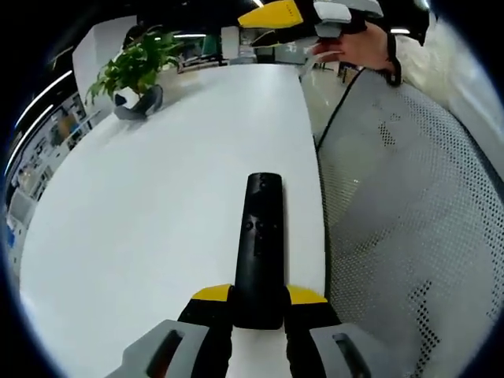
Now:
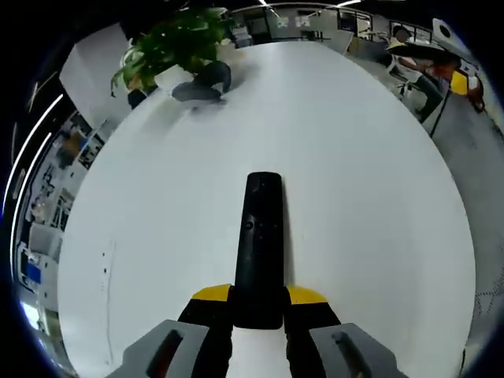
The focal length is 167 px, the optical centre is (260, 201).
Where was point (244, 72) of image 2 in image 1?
[183, 94]
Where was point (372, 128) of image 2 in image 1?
[217, 140]
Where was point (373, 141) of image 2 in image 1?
[203, 152]
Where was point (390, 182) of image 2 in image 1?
[181, 189]
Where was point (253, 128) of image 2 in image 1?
[137, 145]
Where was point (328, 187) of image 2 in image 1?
[135, 188]
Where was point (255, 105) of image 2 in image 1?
[154, 126]
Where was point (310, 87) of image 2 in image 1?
[208, 107]
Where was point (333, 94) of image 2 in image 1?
[219, 112]
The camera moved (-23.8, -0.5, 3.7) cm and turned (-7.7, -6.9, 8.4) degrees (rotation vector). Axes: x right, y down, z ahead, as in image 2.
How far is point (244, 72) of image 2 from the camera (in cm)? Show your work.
Same point in image 1: (183, 94)
Lens distortion: too large to triangulate
Depth ≈ 42.1 cm
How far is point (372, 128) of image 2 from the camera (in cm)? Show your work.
Same point in image 1: (217, 140)
Lens distortion: too large to triangulate
Depth ≈ 20.6 cm
